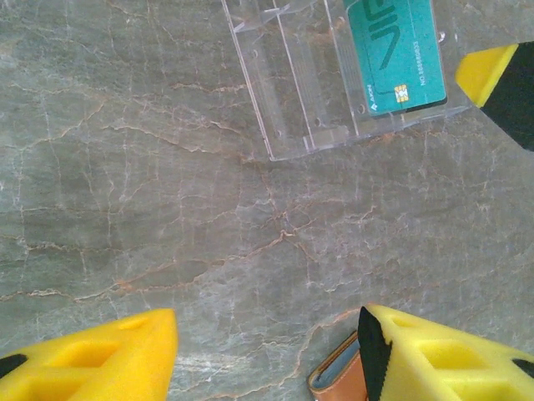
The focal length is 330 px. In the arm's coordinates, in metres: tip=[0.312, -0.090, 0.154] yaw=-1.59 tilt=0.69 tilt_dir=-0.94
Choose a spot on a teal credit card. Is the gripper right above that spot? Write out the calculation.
Teal credit card: pixel (394, 31)
Going straight down, the gripper lands at: (149, 246)
Gap right in the picture ≈ 0.139 m
Gap up in the picture ≈ 0.137 m
Picture right, in the arm's axes = (cos(yaw), sin(yaw)) = (cos(-1.59), sin(-1.59)) = (-0.019, -1.000)
Picture up, in the arm's axes = (-sin(yaw), cos(yaw)) = (1.000, -0.019)
Move = gap right · picture right + gap up · picture up = 0.139 · (-0.019, -1.000) + 0.137 · (1.000, -0.019) = (0.134, -0.142) m
Target = tip + move = (0.312, -0.090) + (0.134, -0.142) = (0.446, -0.232) m
Length of the move = √(0.134² + (-0.142)²) = 0.195 m
Lined up (within 0.02 m)? 0.195 ≥ 0.02, so no
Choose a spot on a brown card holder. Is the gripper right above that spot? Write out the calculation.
Brown card holder: pixel (338, 380)
Going straight down, the gripper lands at: (149, 246)
Gap right in the picture ≈ 0.143 m
Gap up in the picture ≈ -0.128 m
Picture right, in the arm's axes = (cos(yaw), sin(yaw)) = (cos(-1.59), sin(-1.59)) = (-0.019, -1.000)
Picture up, in the arm's axes = (-sin(yaw), cos(yaw)) = (1.000, -0.019)
Move = gap right · picture right + gap up · picture up = 0.143 · (-0.019, -1.000) + (-0.128) · (1.000, -0.019) = (-0.131, -0.141) m
Target = tip + move = (0.312, -0.090) + (-0.131, -0.141) = (0.181, -0.231) m
Length of the move = √((-0.131)² + (-0.141)²) = 0.192 m
Lined up (within 0.02 m)? 0.192 ≥ 0.02, so no
